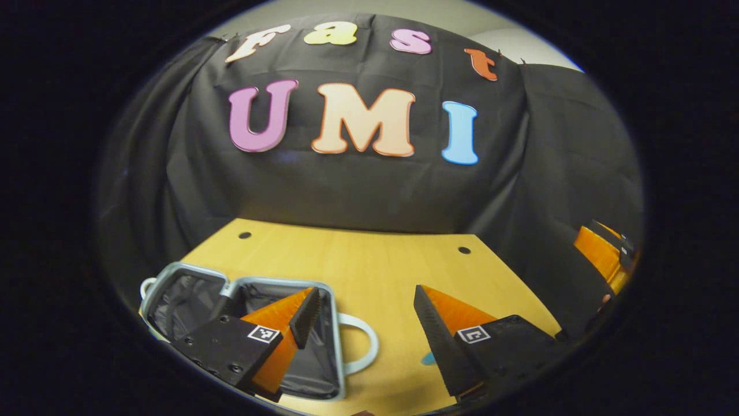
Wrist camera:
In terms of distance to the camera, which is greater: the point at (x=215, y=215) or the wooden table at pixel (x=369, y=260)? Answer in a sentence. Comparing the wooden table at pixel (x=369, y=260) and the point at (x=215, y=215), the more distant object is the point at (x=215, y=215).
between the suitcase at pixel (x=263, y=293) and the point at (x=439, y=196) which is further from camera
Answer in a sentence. Between the suitcase at pixel (x=263, y=293) and the point at (x=439, y=196), the object deeper in the scene is the point at (x=439, y=196).
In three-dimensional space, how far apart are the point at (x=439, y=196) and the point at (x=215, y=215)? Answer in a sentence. The actual distance between the point at (x=439, y=196) and the point at (x=215, y=215) is close to 993 millimetres.
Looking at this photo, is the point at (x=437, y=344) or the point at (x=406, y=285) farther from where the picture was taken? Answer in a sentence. Checking the point at (x=437, y=344) against the point at (x=406, y=285), the farther from the camera turns out to be the point at (x=406, y=285).
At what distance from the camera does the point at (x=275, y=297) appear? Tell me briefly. The point at (x=275, y=297) is at a depth of 319 millimetres.
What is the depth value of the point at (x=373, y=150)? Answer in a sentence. The point at (x=373, y=150) lies at roughly 591 millimetres from the camera.
